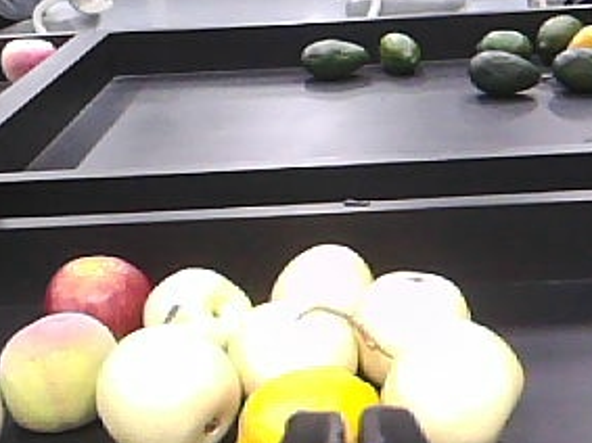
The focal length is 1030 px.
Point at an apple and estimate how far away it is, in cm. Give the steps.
Position in the image: (168, 385)
Edge pixels: (109, 354), (226, 432)
Apparent size = √((226 − 109)² + (432 − 354)²) = 141 px
Actual size ≈ 8.5 cm
Distance from the camera = focal length × actual size / apparent size = 1030 × 8.5 / 141 = 62.1 cm
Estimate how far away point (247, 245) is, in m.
0.843
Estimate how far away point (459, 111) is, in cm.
132.7
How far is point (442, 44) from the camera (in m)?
1.592
